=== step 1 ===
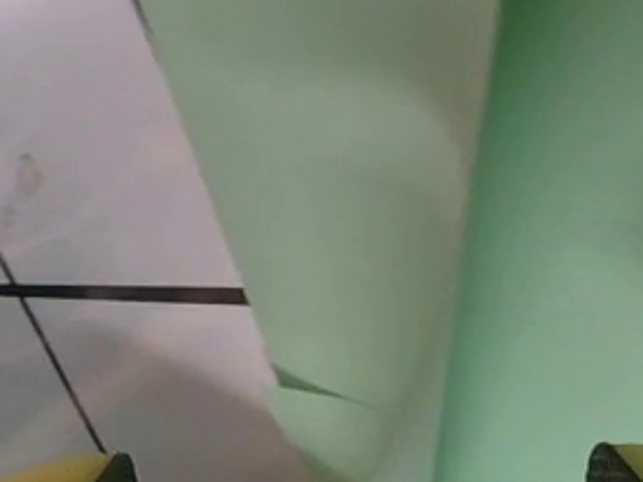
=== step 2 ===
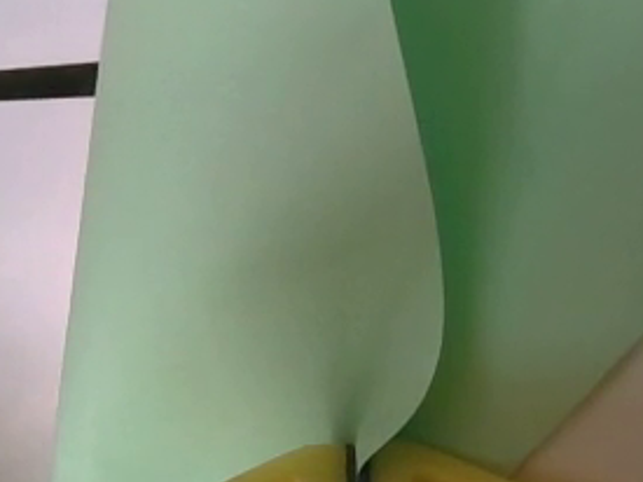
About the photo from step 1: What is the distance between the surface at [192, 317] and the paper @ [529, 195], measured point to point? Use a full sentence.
Going straight from the surface at [192, 317] to the paper @ [529, 195] covers 9.1 cm.
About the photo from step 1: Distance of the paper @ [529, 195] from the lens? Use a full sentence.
The camera's distance to the paper @ [529, 195] comes out to 12.1 cm.
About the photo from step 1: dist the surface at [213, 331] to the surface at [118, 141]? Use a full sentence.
As the crow flies, the surface at [213, 331] to the surface at [118, 141] is 4.3 cm.
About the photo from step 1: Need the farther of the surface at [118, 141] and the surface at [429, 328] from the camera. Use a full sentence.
Between the surface at [118, 141] and the surface at [429, 328], the object deeper in the scene is the surface at [118, 141].
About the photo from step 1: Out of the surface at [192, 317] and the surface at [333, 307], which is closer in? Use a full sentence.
Between the surface at [333, 307] and the surface at [192, 317], the nearer to the camera turns out to be the surface at [333, 307].
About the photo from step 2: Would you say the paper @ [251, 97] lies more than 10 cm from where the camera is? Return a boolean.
False
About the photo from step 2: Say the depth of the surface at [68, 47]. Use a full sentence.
The surface at [68, 47] has a depth from the camera of 10.8 cm.
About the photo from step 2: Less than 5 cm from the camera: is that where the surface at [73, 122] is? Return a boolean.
False
